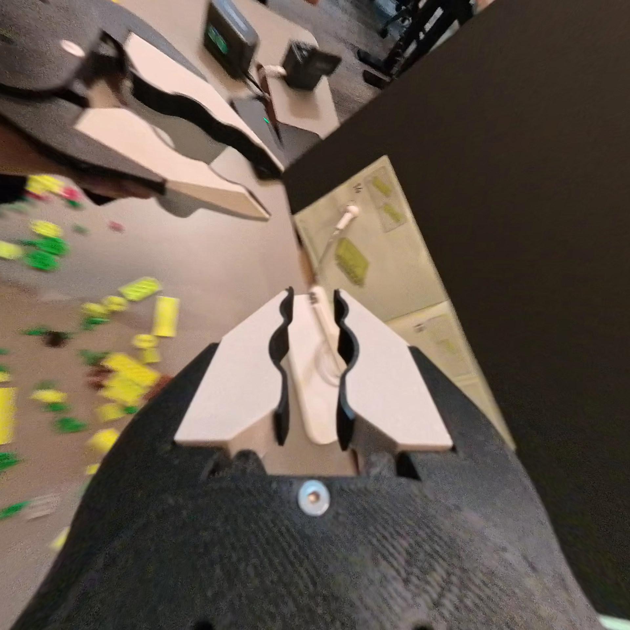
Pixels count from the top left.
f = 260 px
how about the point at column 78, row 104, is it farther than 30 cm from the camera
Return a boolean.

False

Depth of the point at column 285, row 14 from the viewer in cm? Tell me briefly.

About 161.0 cm from the camera.

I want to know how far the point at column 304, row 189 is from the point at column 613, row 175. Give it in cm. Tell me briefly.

~22.5 cm

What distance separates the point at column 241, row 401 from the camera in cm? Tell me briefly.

Around 7.3 cm.

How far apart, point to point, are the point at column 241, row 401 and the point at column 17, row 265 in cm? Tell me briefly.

Close to 34.1 cm.

